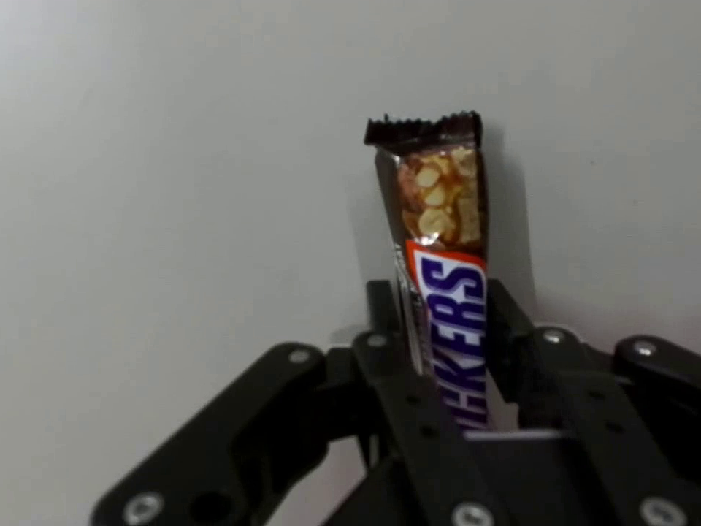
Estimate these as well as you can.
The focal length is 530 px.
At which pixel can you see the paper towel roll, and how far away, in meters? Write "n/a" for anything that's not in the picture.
n/a

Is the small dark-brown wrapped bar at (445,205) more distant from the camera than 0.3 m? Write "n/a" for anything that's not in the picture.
No.

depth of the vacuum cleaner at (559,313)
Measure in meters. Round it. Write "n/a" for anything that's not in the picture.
n/a

